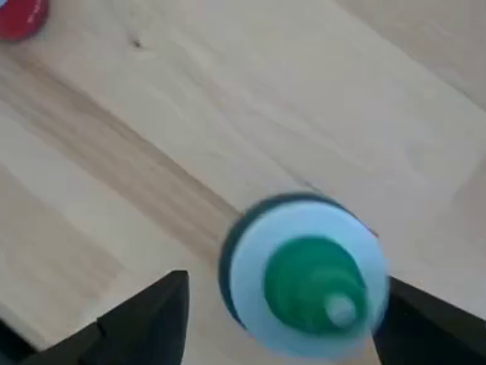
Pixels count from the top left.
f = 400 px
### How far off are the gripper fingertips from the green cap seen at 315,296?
2.0 inches

